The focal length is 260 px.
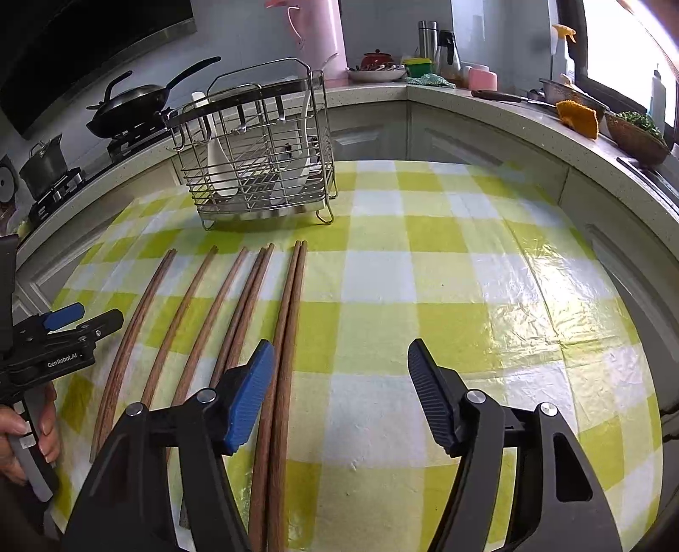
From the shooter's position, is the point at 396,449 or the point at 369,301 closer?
the point at 396,449

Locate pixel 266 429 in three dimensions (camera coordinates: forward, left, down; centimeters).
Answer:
(13.0, 4.3, 8.7)

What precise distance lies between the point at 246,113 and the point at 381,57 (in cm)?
67.7

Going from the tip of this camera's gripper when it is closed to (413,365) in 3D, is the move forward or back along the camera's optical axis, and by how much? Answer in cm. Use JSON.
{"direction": "back", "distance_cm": 2.1}

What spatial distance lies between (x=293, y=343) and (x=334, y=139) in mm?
558

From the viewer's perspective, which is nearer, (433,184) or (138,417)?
(138,417)

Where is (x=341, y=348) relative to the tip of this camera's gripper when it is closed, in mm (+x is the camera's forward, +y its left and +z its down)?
(41, 1, 9)

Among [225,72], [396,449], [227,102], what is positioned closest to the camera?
[396,449]

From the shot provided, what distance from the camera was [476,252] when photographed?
0.720 feet

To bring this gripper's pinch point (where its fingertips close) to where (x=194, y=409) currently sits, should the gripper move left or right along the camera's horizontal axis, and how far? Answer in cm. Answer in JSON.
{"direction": "left", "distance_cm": 4.7}

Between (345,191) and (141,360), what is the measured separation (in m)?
0.289

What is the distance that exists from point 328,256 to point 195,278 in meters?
0.133

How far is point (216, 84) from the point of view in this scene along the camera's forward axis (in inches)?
29.28

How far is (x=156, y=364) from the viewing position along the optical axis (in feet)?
0.540

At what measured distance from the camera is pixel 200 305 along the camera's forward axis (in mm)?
206

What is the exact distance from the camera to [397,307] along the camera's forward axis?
0.618ft

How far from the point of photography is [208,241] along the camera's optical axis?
27.2cm

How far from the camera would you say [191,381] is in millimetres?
157

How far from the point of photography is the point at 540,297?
0.177 m

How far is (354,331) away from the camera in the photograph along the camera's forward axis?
0.178 metres

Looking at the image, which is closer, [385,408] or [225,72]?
[385,408]

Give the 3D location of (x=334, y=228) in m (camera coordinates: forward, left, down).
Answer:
(0.261, 0.007, -0.053)

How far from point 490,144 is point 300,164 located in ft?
1.281

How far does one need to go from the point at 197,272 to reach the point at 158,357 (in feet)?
0.314

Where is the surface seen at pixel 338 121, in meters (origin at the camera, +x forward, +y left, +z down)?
(0.541, 0.007, -0.377)

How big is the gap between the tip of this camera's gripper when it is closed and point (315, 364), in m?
0.043

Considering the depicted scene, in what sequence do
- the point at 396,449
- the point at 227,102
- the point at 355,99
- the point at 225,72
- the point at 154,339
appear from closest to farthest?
the point at 396,449 → the point at 227,102 → the point at 154,339 → the point at 355,99 → the point at 225,72
